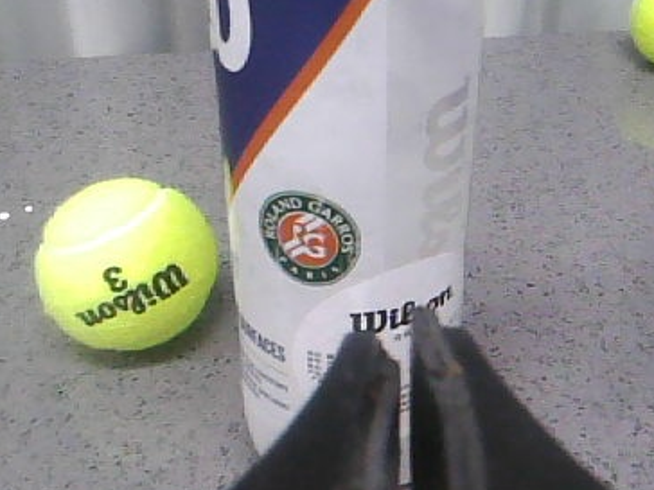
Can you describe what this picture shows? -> A dark gripper is in front of a mostly white Wilson can with a Roland Garros logo, with a yellow-green ball to its left and part of another at the upper right.
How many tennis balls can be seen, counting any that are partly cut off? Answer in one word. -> Two
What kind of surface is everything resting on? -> It is all on a grey, speckled surface.
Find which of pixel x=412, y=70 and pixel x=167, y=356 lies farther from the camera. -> pixel x=167, y=356
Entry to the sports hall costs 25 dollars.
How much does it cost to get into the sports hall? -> 25 dollars
